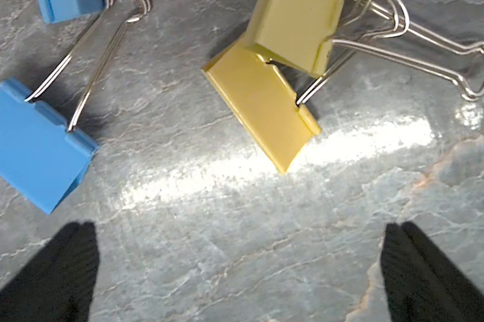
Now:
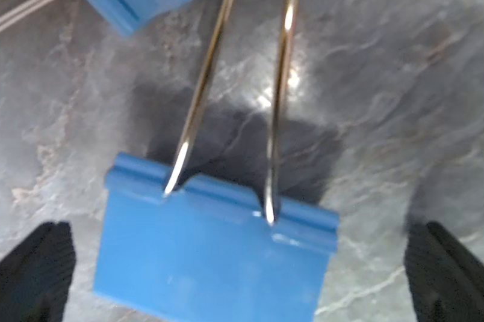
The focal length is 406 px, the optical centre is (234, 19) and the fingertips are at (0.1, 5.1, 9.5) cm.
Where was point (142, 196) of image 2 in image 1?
[15, 96]
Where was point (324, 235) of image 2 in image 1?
[89, 148]
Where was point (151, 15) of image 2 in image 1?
[60, 20]
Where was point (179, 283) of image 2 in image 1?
[10, 149]
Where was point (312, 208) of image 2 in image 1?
[89, 137]
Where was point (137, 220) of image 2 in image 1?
[4, 109]
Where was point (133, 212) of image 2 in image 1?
[5, 106]
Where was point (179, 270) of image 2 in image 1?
[13, 142]
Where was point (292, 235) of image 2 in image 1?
[74, 141]
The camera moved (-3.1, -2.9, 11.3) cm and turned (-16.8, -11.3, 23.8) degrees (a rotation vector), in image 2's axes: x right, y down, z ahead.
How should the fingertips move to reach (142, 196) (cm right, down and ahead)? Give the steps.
Match in image 1: (15, 96)
Lens distortion: small
With the camera's turn undone = (15, 96) rotated by (16.8, 11.3, -23.8) degrees = (134, 35)
Disparity in y = 35 - 196 = -161 px
Pixels from centre = 35 - 19 = 16 px
Depth = (focal length * move down - pixels from centre * move ahead) / disparity = (406 * (-2.9) - 16 * 11.3) / (-161) = (-1177.4 - 180.8) / (-161) = -1358.2 / (-161) = 8.4 cm
Right of the camera: about -1.9 cm
Down from the camera: about 3.4 cm
Offset = (right, down, depth) - fingertips = (-1.9, 3.4, 8.4) - (0.1, 5.1, 9.5) = (-2.0, -1.7, -1.1) cm
Between the fingers? no
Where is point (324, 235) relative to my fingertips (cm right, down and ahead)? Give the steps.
Match in image 1: (89, 148)
Lens distortion: small
With the camera's turn undone = (89, 148) rotated by (16.8, 11.3, -23.8) degrees = (213, 52)
Disparity in y = 52 - 235 = -183 px
Pixels from centre = 52 - 19 = 33 px
Depth = (focal length * move down - pixels from centre * move ahead) / disparity = (406 * (-2.9) - 33 * 11.3) / (-183) = (-1177.4 - 372.9) / (-183) = -1550.3 / (-183) = 8.5 cm
Right of the camera: about 1.9 cm
Down from the camera: about 4.2 cm
Offset = (right, down, depth) - fingertips = (1.9, 4.2, 8.5) - (0.1, 5.1, 9.5) = (1.8, -0.9, -1.0) cm
Between the fingers? maybe
